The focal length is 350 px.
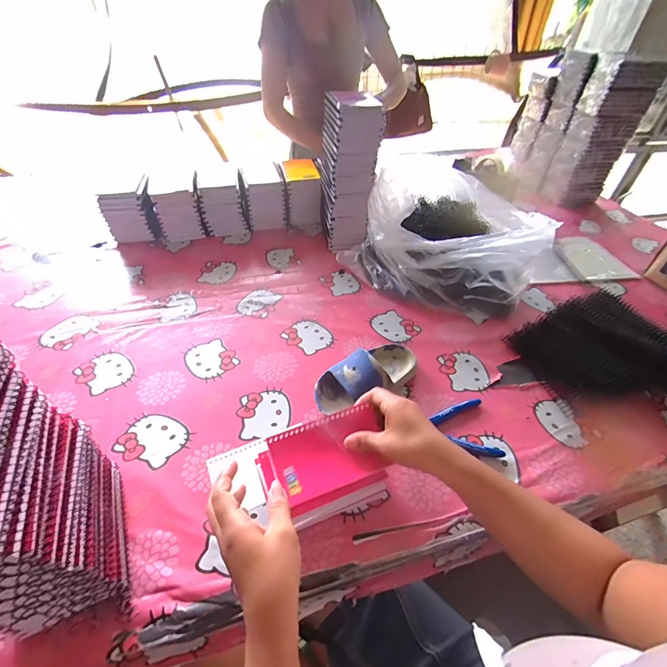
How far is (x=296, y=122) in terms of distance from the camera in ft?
4.276

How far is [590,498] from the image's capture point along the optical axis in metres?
0.429

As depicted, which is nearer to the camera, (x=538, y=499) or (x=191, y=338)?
(x=538, y=499)

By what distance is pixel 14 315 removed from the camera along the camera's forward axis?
24.69 inches

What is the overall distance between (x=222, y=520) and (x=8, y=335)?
553 millimetres

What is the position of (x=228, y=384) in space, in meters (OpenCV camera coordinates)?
(-0.160, 0.078, 0.529)

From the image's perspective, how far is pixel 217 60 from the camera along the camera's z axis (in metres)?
1.433

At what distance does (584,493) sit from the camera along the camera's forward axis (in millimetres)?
430

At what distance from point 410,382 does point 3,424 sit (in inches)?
18.10

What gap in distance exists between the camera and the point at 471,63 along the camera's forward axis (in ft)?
5.777

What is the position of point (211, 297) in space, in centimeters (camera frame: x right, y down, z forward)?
(-23.5, -6.9, 67.3)

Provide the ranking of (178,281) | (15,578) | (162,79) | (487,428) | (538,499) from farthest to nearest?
(162,79), (178,281), (487,428), (538,499), (15,578)

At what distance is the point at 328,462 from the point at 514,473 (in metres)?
0.239

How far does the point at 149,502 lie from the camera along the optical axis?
406mm

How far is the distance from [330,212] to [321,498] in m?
0.577

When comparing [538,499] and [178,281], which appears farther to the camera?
[178,281]

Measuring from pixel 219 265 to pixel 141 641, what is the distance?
61.0cm

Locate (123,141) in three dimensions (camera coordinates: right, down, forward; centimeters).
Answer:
(-96.8, -88.3, 160.8)

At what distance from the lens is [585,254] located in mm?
868

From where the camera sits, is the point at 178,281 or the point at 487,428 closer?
the point at 487,428

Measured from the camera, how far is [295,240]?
82.9 cm

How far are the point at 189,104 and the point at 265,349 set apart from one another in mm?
1512

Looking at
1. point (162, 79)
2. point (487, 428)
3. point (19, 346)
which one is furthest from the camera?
point (162, 79)
